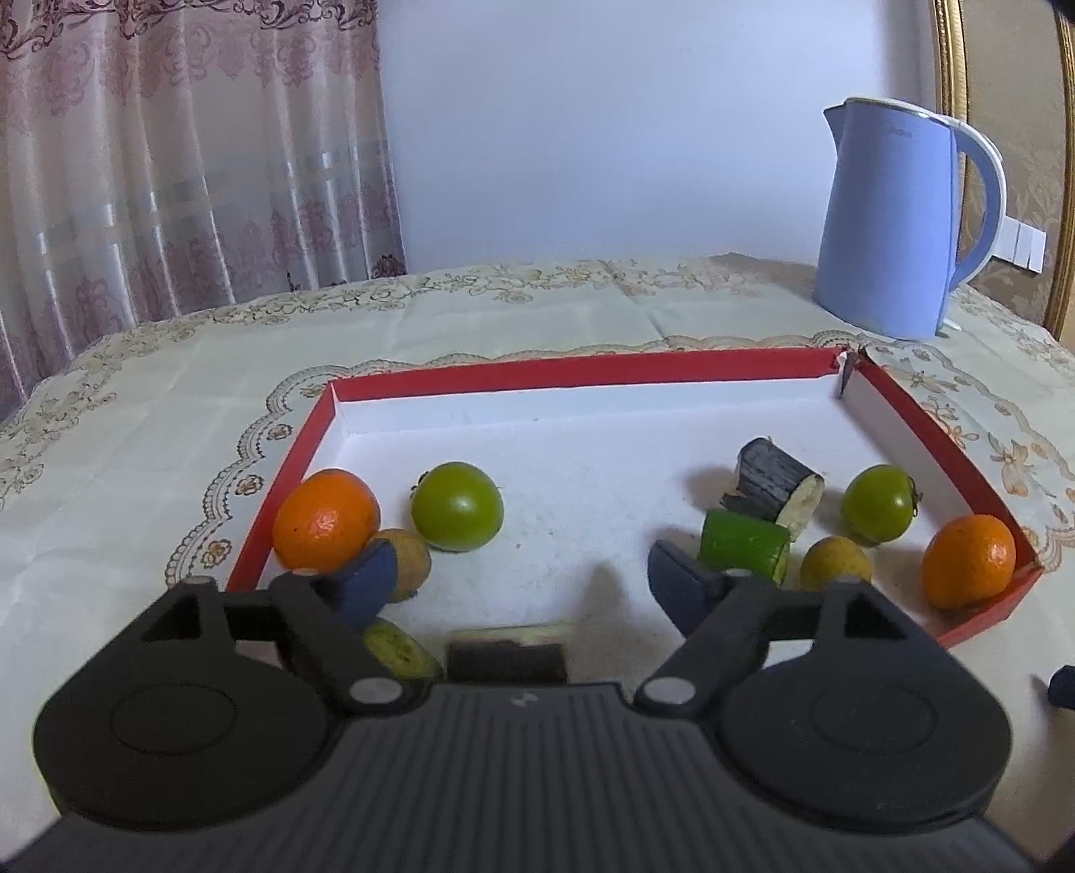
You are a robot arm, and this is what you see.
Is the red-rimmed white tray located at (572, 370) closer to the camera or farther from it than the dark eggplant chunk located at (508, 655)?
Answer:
farther
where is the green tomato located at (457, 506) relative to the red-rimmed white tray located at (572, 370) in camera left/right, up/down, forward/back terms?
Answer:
50 millimetres left, 60 millimetres down and 83 millimetres back
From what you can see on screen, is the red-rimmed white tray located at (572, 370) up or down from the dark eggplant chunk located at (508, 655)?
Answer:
up
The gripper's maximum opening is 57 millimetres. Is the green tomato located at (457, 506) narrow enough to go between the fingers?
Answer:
yes
